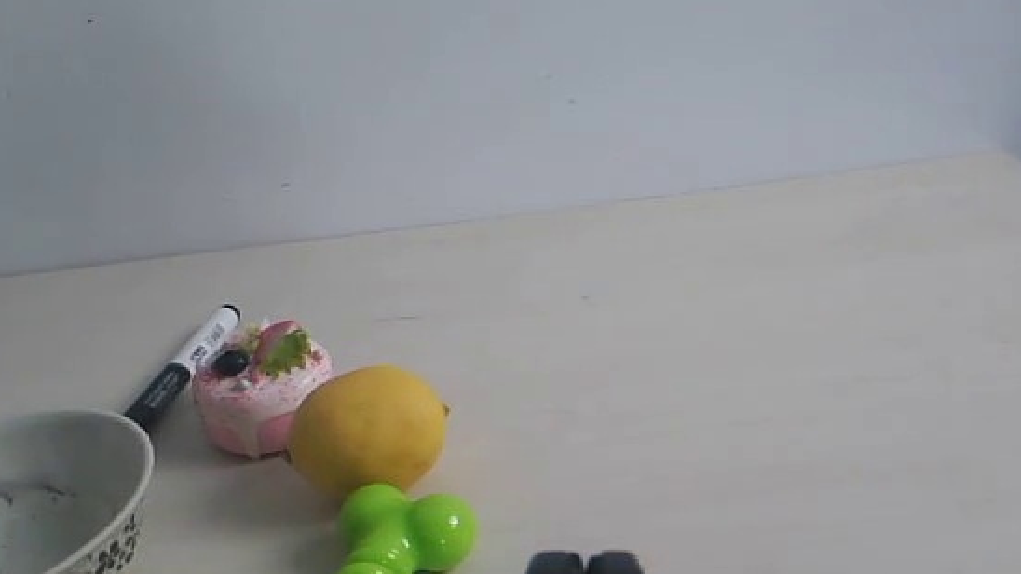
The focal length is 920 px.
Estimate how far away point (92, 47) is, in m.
0.58
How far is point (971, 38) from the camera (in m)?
0.66
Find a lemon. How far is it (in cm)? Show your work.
Position in the image: (369, 427)
Opposite edges: (289, 439), (446, 421)
Span in pixels = √((446 − 289)² + (439 − 421)²) = 158 px
True span ≈ 6.7 cm
Depth = focal length × true span / span in pixels = 920 × 6.7 / 158 = 39.0 cm
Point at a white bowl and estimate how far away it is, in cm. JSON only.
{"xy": [68, 474], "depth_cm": 40.6}
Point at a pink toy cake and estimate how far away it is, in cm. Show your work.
Position in the image: (254, 382)
Opposite edges: (213, 440), (308, 335)
Span in pixels = √((308 − 213)² + (440 − 335)²) = 142 px
True span ≈ 6.9 cm
Depth = focal length × true span / span in pixels = 920 × 6.9 / 142 = 44.7 cm
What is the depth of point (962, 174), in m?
0.68
